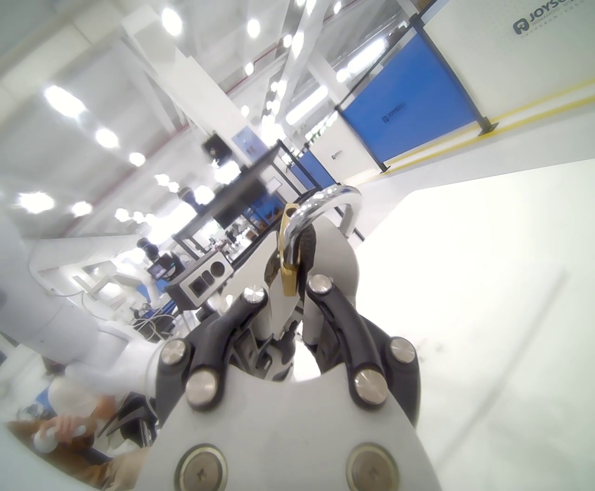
In three-dimensional space, how far apart are point (420, 260) and point (64, 105), in meters? No need to be exact. approx. 4.2 m
What's the depth to point (420, 260), in meters? No need to be exact. approx. 0.4 m
Where along the depth axis is point (161, 123), counting from the camera, in meters? No need to be exact. approx. 4.3 m
Which one is more distant from the lens: point (341, 83) or point (323, 20)? point (341, 83)
Is point (512, 43) more than 0.56 m from where the picture was taken? Return a boolean. true
Tell me how far into the scene point (505, 168) sits, measured from the camera. (in meters) No need to be exact. approx. 1.4 m
